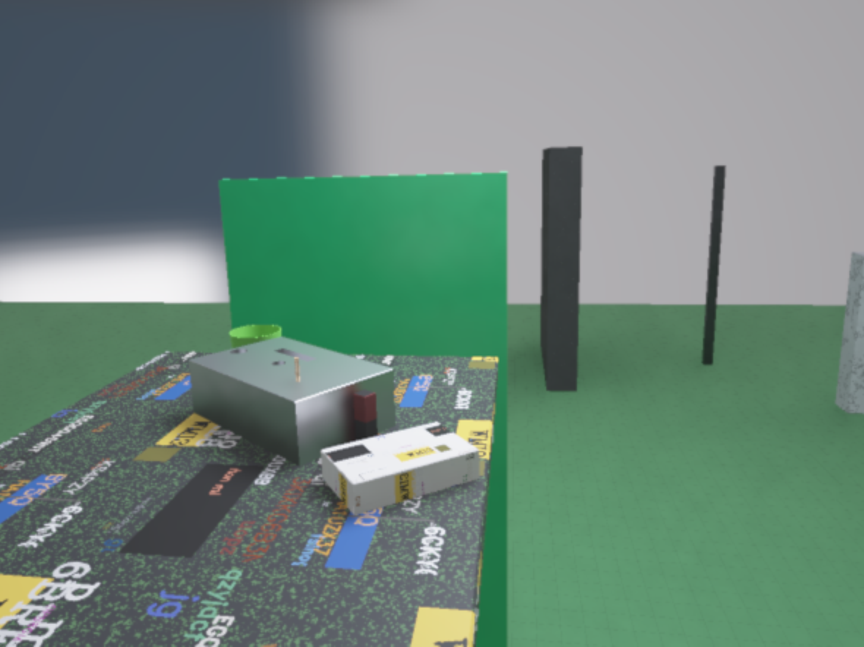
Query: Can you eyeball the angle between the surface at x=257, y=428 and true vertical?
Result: Approximately 0°.
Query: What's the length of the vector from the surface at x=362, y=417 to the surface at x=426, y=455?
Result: Approximately 10 cm.
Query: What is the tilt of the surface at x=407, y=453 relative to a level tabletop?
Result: Approximately 0°.
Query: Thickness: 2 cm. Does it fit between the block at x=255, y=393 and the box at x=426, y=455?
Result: Yes.
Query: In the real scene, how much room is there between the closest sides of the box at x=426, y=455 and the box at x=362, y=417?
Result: Approximately 4 cm.
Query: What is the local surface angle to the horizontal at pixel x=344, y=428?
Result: Approximately 90°.
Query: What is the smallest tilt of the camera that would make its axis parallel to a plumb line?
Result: Approximately 76°.
